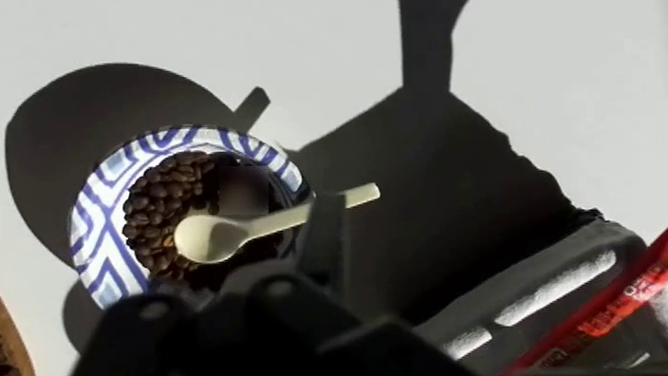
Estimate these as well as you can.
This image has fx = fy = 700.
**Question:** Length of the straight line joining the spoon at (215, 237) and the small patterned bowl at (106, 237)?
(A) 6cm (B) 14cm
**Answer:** A

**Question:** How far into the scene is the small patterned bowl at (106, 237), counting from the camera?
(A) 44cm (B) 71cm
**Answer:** A

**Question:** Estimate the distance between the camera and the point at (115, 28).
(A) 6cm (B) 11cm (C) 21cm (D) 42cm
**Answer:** D

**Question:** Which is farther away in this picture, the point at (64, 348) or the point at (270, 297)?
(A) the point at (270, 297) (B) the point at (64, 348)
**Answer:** B

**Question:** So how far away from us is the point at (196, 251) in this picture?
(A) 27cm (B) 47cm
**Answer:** B

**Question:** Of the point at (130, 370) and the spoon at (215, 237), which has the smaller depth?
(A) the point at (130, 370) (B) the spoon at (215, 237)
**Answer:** A

